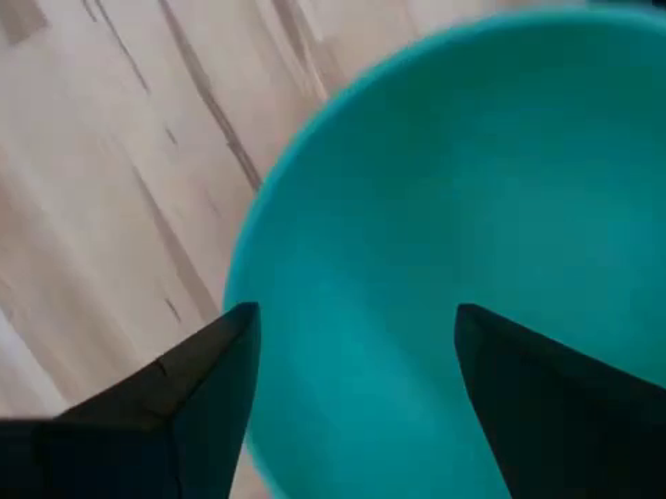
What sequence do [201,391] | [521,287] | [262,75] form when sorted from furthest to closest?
[521,287] → [262,75] → [201,391]

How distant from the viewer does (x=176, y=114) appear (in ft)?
0.58

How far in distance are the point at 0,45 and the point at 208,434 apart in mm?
184

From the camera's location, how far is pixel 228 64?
0.17 meters

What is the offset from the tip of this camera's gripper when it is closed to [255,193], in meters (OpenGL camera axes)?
(-0.039, 0.042, -0.077)

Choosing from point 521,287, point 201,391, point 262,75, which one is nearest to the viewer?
point 201,391

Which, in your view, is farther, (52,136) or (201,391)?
(52,136)

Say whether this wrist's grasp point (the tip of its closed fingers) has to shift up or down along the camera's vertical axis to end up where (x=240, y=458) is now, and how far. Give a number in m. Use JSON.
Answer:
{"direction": "down", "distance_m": 0.082}

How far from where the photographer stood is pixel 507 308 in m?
0.20

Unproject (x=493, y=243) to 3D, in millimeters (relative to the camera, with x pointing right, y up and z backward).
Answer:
(67, 3, -192)

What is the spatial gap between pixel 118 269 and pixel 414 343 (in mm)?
133

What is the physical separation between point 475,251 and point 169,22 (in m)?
0.15

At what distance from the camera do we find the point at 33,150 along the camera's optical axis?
17.9 centimetres

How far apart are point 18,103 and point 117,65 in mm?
43

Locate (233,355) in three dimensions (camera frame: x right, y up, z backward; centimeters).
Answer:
(-1.8, -1.9, -8.0)

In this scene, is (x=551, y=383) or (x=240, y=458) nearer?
(x=551, y=383)

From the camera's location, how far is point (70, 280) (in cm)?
19.1

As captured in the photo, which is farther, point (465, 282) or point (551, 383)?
point (465, 282)

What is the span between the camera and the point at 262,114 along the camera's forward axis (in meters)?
0.18

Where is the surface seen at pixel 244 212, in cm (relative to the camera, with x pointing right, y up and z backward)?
(-3.7, 1.5, -18.8)

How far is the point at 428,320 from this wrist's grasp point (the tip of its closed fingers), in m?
0.10

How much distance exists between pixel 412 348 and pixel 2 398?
0.19 m

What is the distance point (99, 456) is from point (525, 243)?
0.18 m

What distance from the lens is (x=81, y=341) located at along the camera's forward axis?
19.8cm

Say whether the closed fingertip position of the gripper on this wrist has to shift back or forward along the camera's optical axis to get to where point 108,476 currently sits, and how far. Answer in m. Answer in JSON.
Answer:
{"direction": "back", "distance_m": 0.068}

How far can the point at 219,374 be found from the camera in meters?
0.07

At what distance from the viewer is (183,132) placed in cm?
18.0
